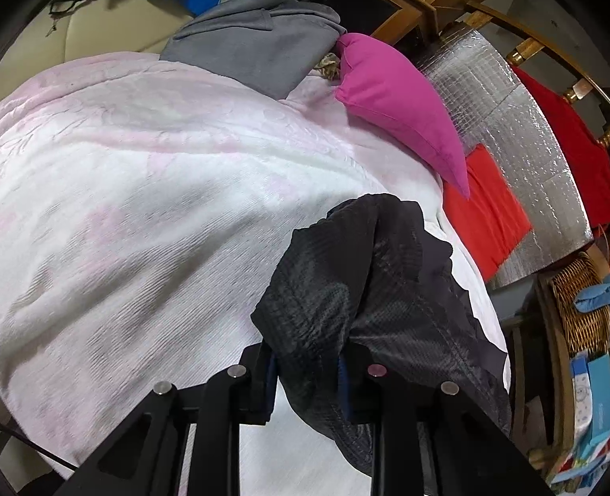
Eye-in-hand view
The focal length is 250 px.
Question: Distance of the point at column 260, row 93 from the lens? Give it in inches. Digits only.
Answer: 14.4

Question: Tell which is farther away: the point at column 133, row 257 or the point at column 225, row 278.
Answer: point at column 225, row 278

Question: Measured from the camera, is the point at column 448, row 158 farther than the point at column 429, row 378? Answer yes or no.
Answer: yes

